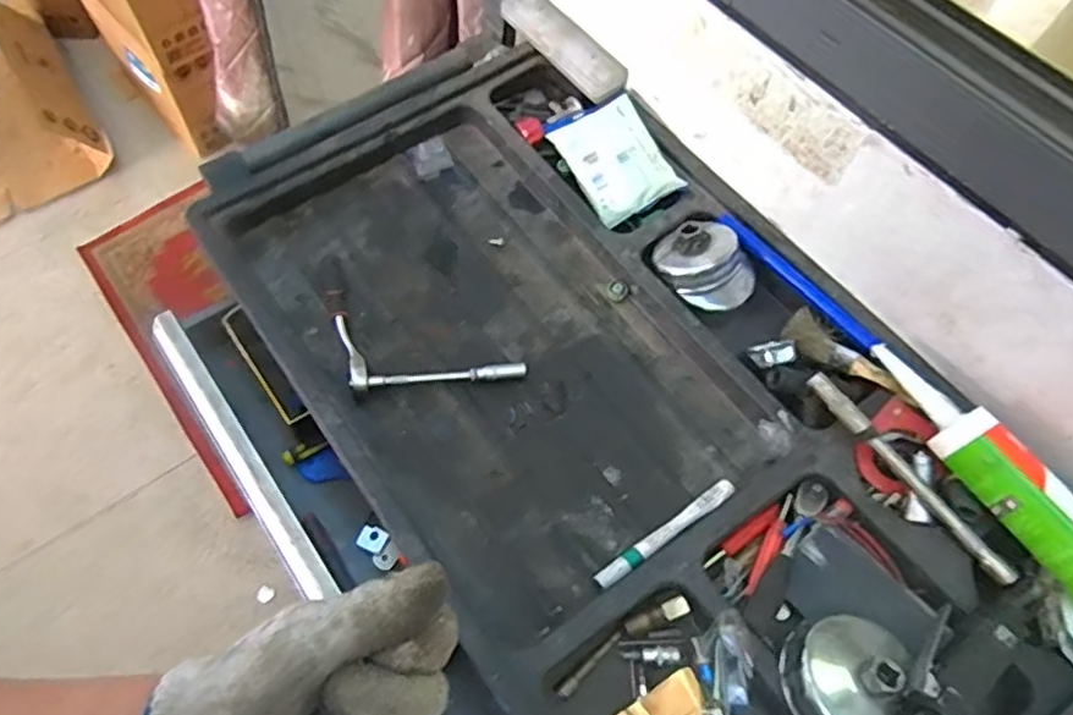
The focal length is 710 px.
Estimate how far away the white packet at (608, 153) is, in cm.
72.6
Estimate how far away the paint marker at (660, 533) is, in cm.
57.2
